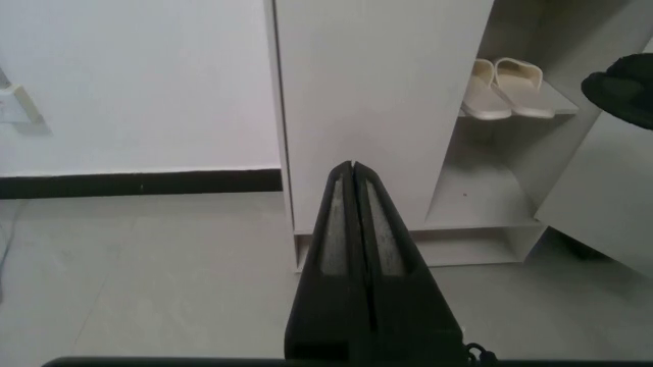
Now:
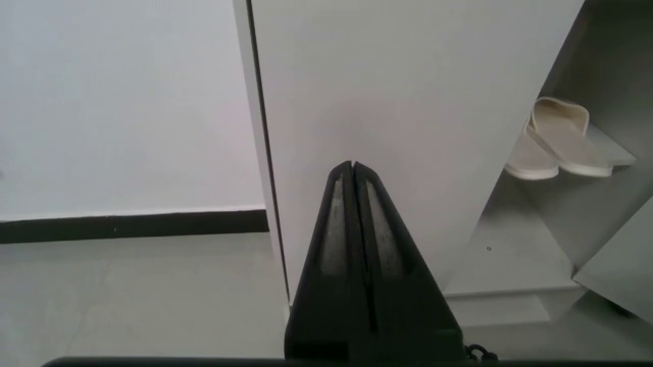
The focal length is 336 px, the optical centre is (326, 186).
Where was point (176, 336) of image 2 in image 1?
[197, 271]
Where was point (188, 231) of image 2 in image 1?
[205, 189]
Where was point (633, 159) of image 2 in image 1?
[576, 109]
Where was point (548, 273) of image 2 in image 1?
[513, 213]
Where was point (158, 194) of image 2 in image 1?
[181, 153]
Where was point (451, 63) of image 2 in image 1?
[417, 12]
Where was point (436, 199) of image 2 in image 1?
[412, 128]
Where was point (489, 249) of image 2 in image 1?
[465, 195]
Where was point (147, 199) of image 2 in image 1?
[171, 157]
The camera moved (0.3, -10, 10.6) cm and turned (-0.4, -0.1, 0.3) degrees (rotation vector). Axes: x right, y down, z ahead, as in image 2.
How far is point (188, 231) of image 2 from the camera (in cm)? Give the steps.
In image 1: (205, 189)
Lens distortion: small
Corrected for the turn = (205, 189) rotated by (0.4, 0.1, -0.3) degrees = (206, 187)
Disparity in y = 187 - 231 = -44 px
Pixels from centre = 187 - 186 = 1 px
Depth = (focal length * move down - pixels from centre * move ahead) / disparity = (336 * (-10) - 1 * 10.6) / (-44) = (-3360 - 10.6) / (-44) = -3370.6 / (-44) = 76.6 cm
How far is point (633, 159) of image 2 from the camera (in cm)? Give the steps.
In image 1: (576, 109)
Lens distortion: small
Corrected for the turn = (576, 109) rotated by (0.4, 0.1, -0.3) degrees = (577, 105)
Disparity in x = 577 - 633 = -56 px
Pixels from centre = 577 - 326 = 251 px
Depth = (focal length * move right - pixels from centre * move ahead) / disparity = (336 * 0.3 - 251 * 10.6) / (-56) = (100.8 - 2660.6) / (-56) = -2559.8 / (-56) = 45.7 cm
